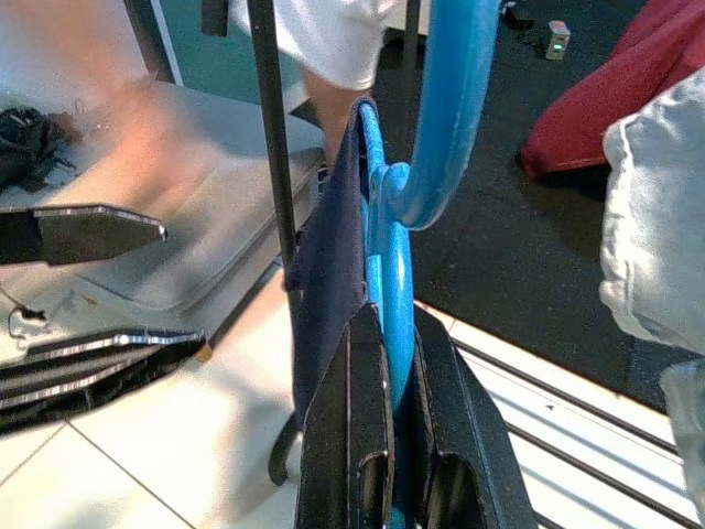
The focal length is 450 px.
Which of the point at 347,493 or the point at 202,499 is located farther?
the point at 202,499

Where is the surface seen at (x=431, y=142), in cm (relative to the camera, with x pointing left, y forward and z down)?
(-1.1, 6.1, -1.6)

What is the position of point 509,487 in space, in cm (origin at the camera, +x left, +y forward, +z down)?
(-2.3, 6.4, 3.3)

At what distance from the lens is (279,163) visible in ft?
1.19

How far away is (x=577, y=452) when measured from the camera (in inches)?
31.46

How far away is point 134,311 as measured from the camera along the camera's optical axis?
64.0 centimetres

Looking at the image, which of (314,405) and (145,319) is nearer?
(314,405)

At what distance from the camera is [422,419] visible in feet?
0.23

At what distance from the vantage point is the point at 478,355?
93.3 cm

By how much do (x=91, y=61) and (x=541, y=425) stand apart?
3.833ft

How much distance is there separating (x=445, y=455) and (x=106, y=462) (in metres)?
0.96

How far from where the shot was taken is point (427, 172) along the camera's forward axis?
6.4cm

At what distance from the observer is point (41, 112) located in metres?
0.90

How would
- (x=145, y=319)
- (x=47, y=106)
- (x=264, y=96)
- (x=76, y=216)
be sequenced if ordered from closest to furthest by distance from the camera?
1. (x=76, y=216)
2. (x=264, y=96)
3. (x=145, y=319)
4. (x=47, y=106)

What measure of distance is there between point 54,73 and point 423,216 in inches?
42.61

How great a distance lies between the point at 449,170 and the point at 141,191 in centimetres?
83.6

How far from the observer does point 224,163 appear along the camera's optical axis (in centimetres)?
83.9

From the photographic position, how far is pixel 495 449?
6.8 cm

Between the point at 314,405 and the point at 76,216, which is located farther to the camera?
the point at 76,216

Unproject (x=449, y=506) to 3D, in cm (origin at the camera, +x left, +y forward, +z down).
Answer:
(-1.5, 6.7, 3.8)

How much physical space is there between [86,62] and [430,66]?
110.0 cm

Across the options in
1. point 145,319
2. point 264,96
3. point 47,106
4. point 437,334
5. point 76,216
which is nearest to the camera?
point 437,334

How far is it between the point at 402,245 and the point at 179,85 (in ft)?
3.65
